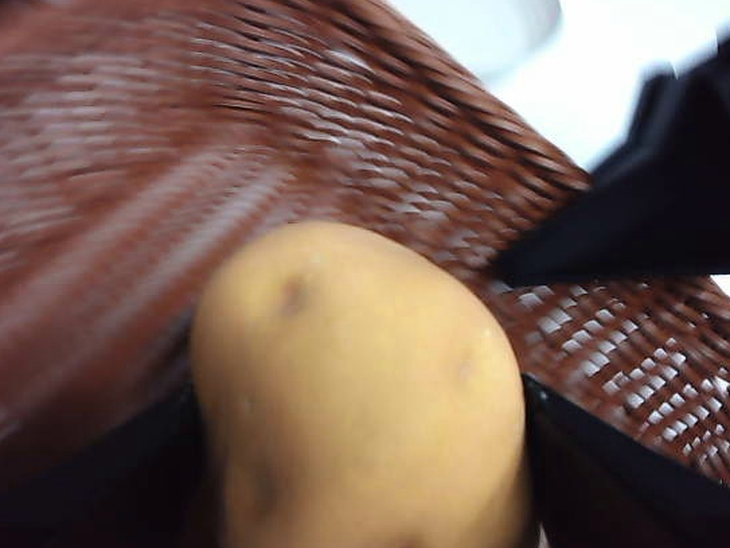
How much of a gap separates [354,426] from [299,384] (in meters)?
0.011

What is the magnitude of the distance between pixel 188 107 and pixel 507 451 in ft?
0.630

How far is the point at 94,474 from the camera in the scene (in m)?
0.089

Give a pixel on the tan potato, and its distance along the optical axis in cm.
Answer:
(366, 409), 9.1 cm

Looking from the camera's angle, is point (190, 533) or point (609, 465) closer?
point (609, 465)

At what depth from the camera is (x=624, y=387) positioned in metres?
0.234

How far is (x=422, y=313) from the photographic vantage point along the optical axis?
10.1cm

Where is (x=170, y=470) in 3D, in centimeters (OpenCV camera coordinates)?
(-3.4, 3.4, 10.7)

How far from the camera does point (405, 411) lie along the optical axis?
0.091m

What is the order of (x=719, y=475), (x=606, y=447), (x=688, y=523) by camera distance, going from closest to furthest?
(x=688, y=523) → (x=606, y=447) → (x=719, y=475)

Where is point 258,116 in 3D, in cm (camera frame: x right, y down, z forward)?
(-4.3, -6.4, 25.0)

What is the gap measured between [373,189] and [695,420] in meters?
0.151

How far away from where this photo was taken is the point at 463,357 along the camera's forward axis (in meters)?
0.100

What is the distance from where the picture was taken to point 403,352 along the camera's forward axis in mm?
96

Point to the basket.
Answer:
(125,220)

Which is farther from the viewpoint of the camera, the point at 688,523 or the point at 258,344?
the point at 258,344

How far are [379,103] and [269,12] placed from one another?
54 mm

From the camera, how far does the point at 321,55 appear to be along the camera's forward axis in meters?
0.240

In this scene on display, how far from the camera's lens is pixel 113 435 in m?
0.102
